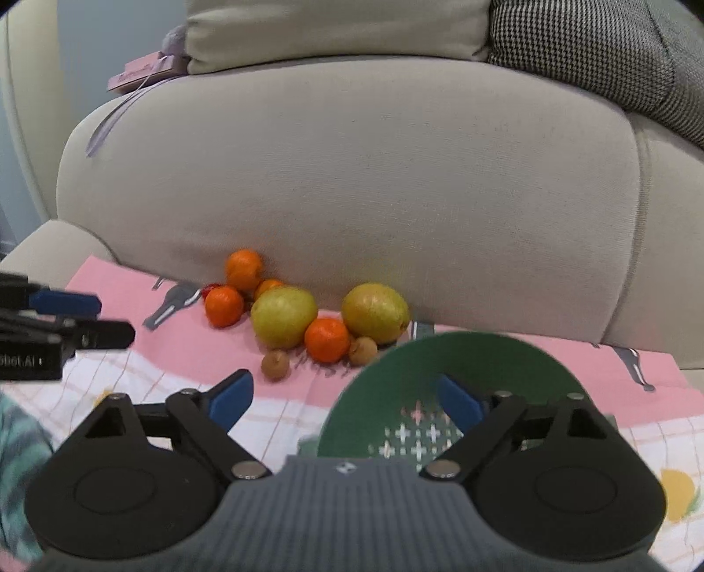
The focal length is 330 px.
What's the depth to the surface at (470, 234)? (Unit: meters)

0.283m

how far behind the surface at (517, 374), depth-wise, is the surface at (78, 264)? (Unit: meters)

0.168m

i need the depth for the surface at (319, 393)
(Unit: meters)

0.289m

What is the depth value of the surface at (570, 162)? (Unit: meters)

0.239m

Tell me the distance between the camera and the surface at (504, 140). (Unit: meters)

0.249m

Depth to the surface at (403, 235), please. (Unit: meters)

0.298m

